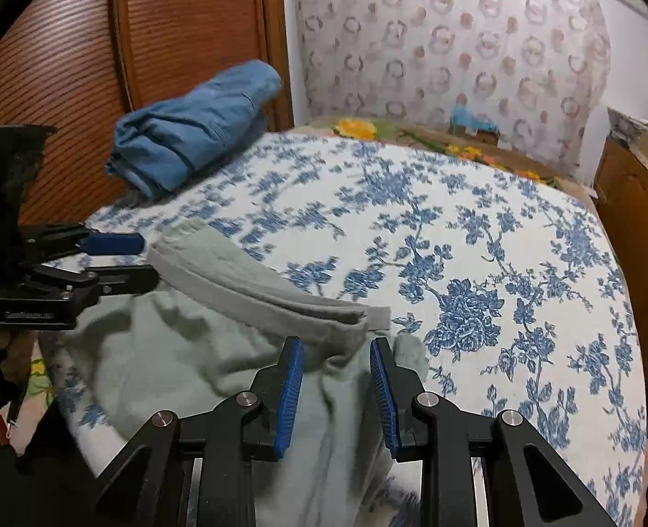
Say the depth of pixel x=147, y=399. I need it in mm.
135 mm

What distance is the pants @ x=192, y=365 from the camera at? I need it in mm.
155 mm

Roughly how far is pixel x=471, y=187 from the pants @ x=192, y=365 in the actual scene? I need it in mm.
327 mm

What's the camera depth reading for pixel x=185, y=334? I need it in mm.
170 mm

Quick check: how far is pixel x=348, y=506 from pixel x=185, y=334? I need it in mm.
139 mm

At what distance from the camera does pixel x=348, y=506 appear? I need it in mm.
93 mm

